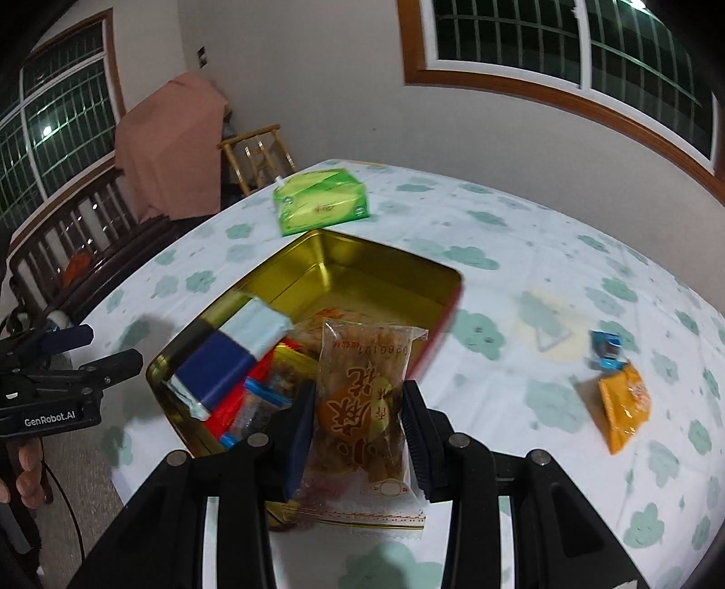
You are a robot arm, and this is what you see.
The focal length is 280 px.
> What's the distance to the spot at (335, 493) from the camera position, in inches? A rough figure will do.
3
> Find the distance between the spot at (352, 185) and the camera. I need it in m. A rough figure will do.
0.37
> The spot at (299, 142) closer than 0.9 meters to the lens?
No.
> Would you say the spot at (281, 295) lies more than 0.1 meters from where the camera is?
Yes.
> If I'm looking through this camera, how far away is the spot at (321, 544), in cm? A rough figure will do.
13
